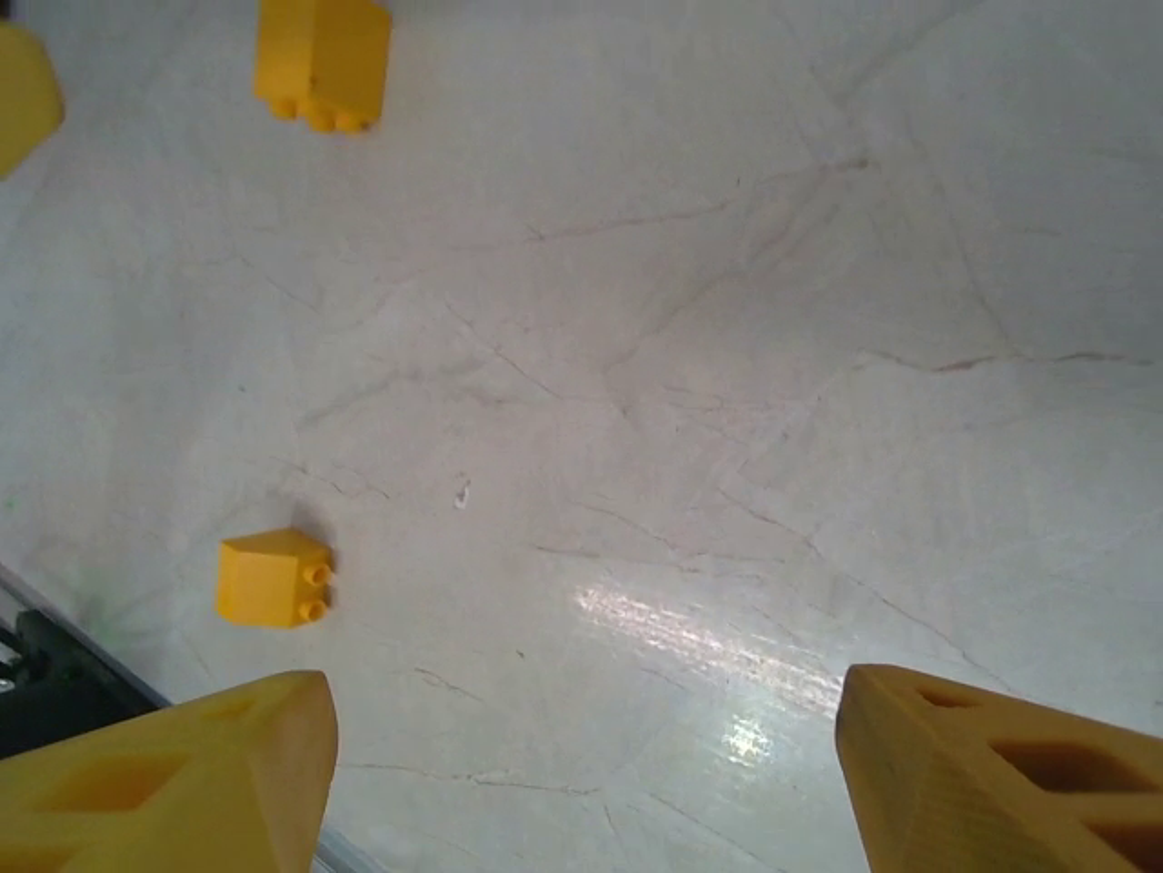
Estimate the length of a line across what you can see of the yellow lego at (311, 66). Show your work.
Actual size ≈ 4.5 cm
Opposite edges: (255, 66), (386, 66)
Size in the image = 386 - 255 = 131 px
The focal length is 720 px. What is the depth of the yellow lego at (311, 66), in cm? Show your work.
Depth = focal length × actual size / size in the image = 720 × 4.5 / 131 = 24.7 cm
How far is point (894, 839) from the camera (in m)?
0.079
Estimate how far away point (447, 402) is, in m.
0.252
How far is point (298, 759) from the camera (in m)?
0.083
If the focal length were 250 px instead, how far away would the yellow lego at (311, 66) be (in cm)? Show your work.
Depth = focal length × actual size / size in the image = 250 × 4.5 / 131 = 8.6 cm
